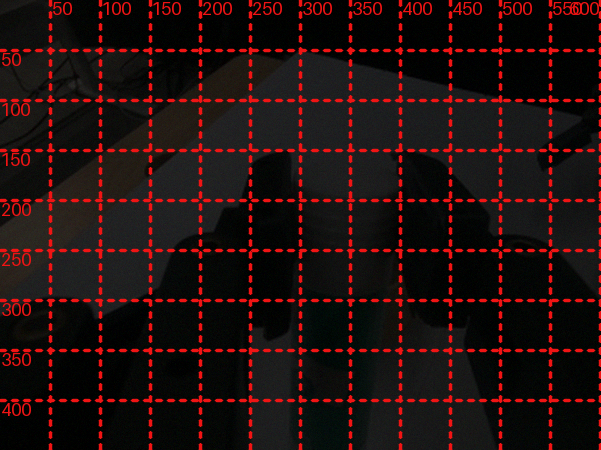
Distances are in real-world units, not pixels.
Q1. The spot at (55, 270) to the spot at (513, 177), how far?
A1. around 40.2 centimeters

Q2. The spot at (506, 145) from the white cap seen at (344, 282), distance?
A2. around 36.6 centimeters

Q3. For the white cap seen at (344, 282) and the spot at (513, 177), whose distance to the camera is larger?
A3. the spot at (513, 177)

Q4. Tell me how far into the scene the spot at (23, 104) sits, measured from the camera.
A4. around 174.0 centimeters

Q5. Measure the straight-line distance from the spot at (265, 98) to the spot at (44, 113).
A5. around 159.9 centimeters

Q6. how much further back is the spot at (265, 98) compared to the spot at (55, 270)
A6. around 15.0 centimeters

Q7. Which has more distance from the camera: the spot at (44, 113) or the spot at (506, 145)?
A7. the spot at (44, 113)

